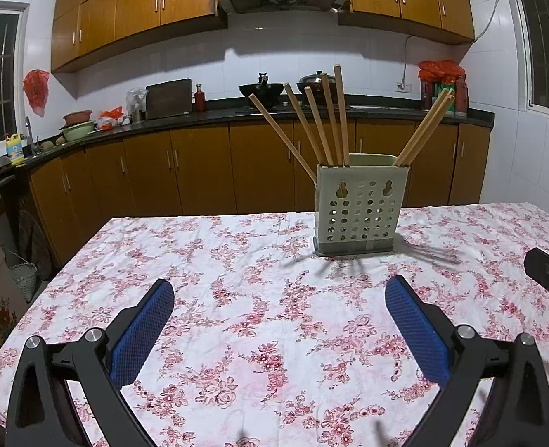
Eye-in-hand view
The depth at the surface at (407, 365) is 20.5 cm.
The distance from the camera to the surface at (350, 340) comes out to 24.7 cm.
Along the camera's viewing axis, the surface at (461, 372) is 4.9 cm out.
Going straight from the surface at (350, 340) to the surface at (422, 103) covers 219.6 cm.
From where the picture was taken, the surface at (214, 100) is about 181.5 cm away.
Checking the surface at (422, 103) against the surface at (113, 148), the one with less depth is the surface at (113, 148).
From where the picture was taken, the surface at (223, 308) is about 30.0 cm away.
